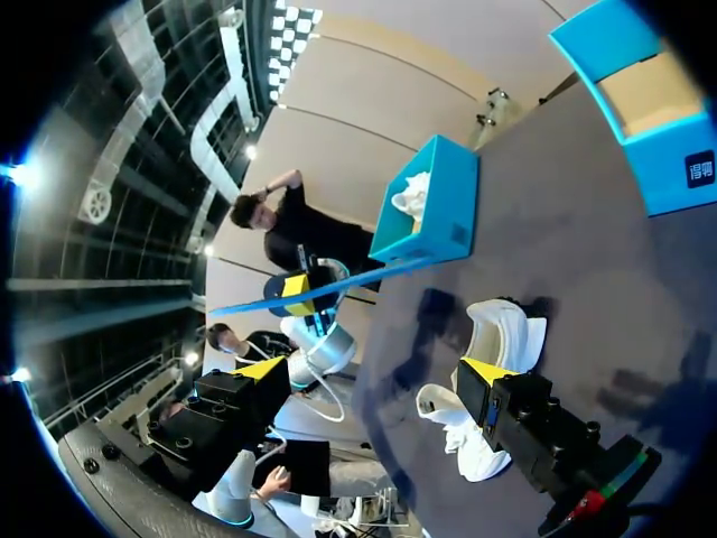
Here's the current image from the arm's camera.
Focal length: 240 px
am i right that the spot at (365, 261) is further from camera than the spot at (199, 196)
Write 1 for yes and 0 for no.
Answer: 0
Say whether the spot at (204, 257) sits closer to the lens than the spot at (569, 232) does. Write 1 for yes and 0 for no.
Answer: 0
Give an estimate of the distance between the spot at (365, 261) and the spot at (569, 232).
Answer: 124 cm
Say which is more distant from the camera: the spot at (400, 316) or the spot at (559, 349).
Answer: The spot at (400, 316)
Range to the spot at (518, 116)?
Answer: 137 cm
